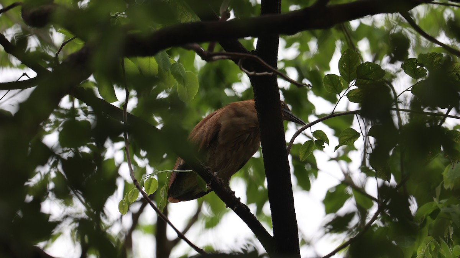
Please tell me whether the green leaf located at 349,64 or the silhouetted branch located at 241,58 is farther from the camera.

green leaf

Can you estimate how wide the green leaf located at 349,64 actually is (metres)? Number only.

0.06

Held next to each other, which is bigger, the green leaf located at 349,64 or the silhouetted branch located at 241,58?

silhouetted branch

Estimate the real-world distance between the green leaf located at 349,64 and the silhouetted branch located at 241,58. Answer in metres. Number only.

0.40

